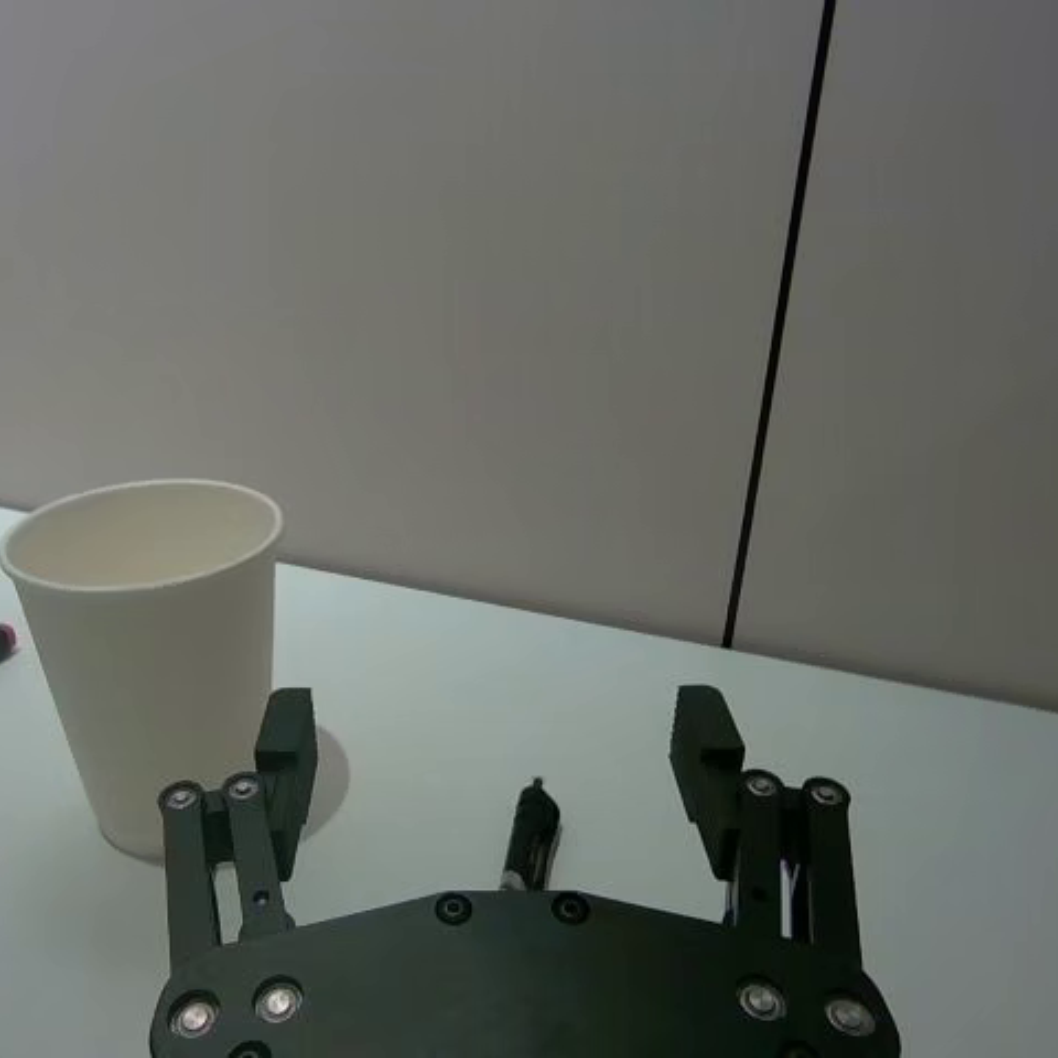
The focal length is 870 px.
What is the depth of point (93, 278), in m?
0.493
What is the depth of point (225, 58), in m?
0.413
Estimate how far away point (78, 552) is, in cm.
30.7
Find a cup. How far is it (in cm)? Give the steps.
Pixel: (184, 688)
Opposite edges: (55, 698), (272, 617)
Apparent span = √((272 - 55)² + (698 - 617)²) = 232 px
Real span ≈ 7.3 cm
Depth = focal length × real span / apparent span = 870 × 7.3 / 232 = 27.4 cm
